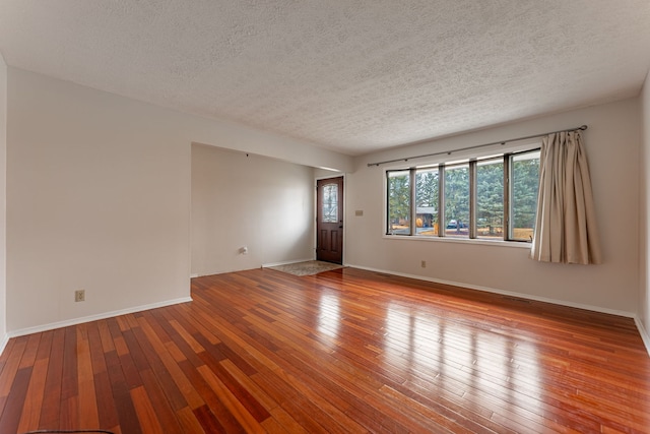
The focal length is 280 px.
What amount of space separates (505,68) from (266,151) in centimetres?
324

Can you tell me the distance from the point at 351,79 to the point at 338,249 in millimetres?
4456

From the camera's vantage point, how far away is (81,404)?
1.68 metres

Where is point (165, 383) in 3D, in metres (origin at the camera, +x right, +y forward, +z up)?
(-1.09, 1.88, -1.14)

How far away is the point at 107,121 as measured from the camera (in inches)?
121

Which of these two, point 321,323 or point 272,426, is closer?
point 272,426

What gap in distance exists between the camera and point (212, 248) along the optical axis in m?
5.35

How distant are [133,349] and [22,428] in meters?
0.88

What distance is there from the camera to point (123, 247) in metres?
3.19

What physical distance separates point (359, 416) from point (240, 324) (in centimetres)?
171

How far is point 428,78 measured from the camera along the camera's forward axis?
2.68m

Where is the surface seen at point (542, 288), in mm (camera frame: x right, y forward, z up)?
(2949, 3744, -962)

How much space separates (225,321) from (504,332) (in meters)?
2.86

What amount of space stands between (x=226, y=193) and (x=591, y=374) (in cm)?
549

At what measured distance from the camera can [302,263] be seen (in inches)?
260

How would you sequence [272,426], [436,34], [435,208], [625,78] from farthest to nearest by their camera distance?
[435,208]
[625,78]
[436,34]
[272,426]

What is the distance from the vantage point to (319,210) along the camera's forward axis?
7195mm

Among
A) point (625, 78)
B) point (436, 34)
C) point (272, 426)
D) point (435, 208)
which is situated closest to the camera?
point (272, 426)

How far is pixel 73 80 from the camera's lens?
283cm

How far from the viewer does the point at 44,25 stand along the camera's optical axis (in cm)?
198

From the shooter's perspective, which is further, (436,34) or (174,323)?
(174,323)

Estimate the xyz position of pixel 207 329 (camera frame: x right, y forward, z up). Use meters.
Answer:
(-1.18, 2.78, -1.13)

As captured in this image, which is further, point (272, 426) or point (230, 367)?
point (230, 367)
